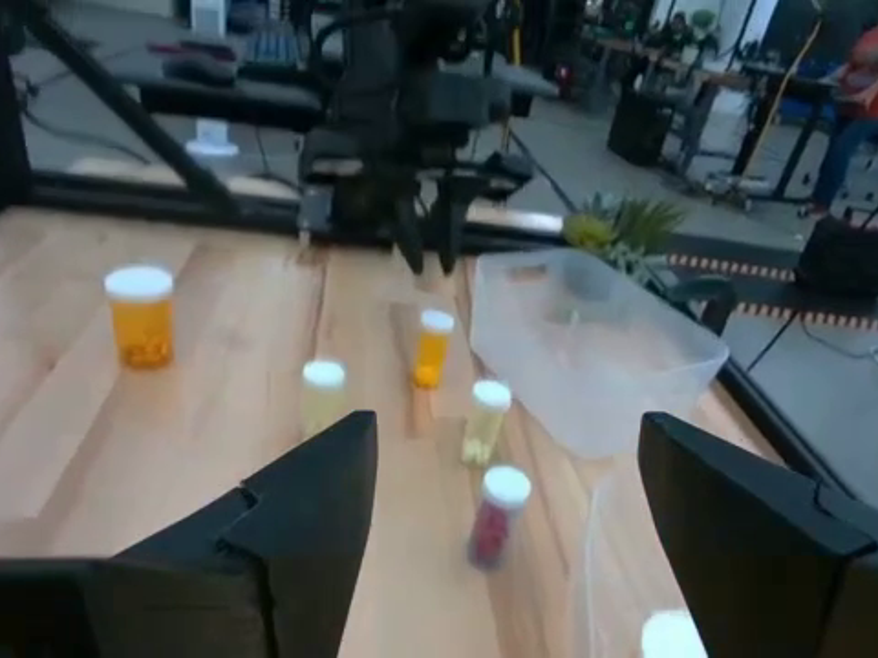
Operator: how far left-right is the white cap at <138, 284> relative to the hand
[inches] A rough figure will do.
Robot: Left by 9 in.
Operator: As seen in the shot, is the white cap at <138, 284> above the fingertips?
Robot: Yes.
